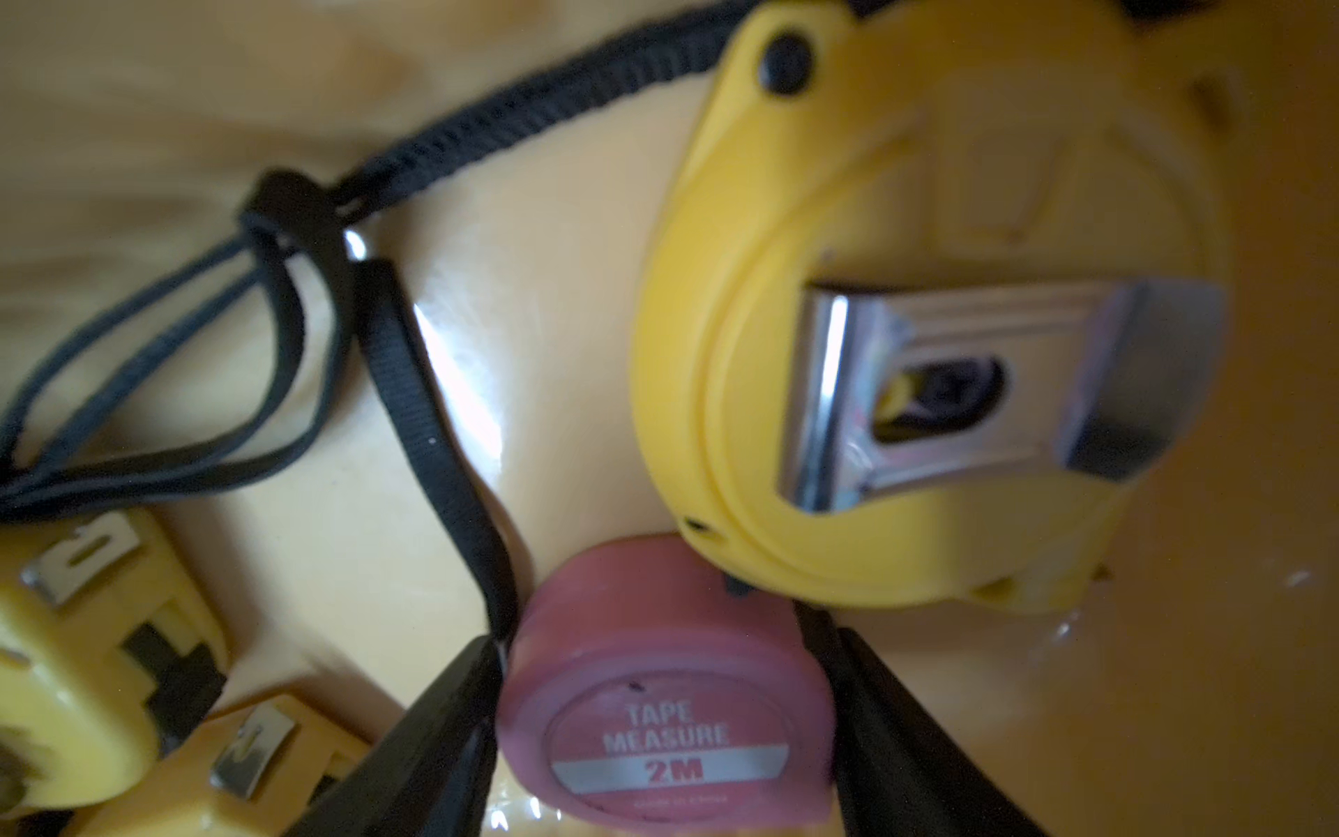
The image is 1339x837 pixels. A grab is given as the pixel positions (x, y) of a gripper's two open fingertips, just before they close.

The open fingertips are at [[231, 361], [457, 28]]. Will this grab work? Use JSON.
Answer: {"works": false, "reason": "slips"}

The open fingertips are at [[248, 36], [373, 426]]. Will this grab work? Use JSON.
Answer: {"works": false, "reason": "slips"}

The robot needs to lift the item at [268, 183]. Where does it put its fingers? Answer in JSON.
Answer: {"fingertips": [[116, 176], [493, 340]]}

